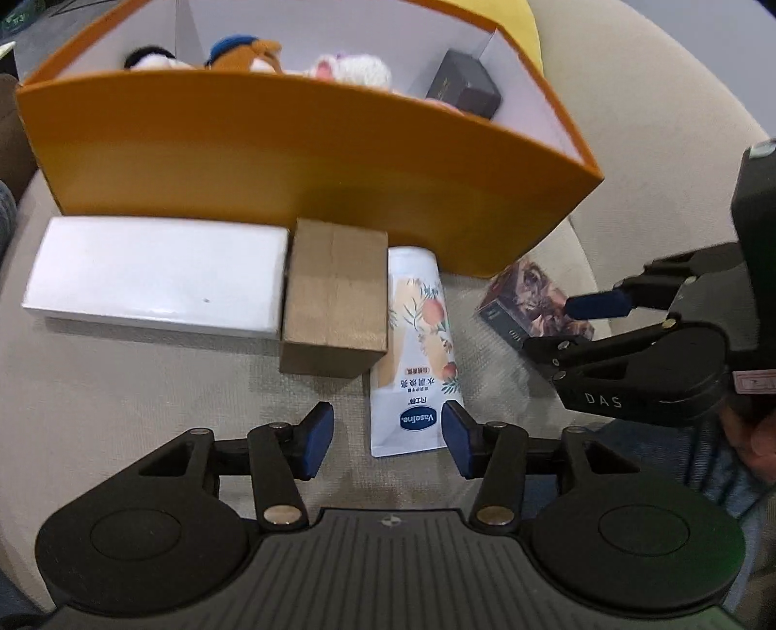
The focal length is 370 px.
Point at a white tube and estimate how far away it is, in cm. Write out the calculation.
Location: (411, 384)
Edges: (416, 247), (416, 451)
Span in pixels = 451 - 247 = 204 px
True span ≈ 12.3 cm
Depth = focal length * true span / span in pixels = 370 * 12.3 / 204 = 22.3 cm
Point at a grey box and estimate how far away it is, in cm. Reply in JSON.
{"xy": [470, 79], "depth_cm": 22.8}
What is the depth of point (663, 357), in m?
0.113
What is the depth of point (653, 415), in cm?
10.9
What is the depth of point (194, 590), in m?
0.038
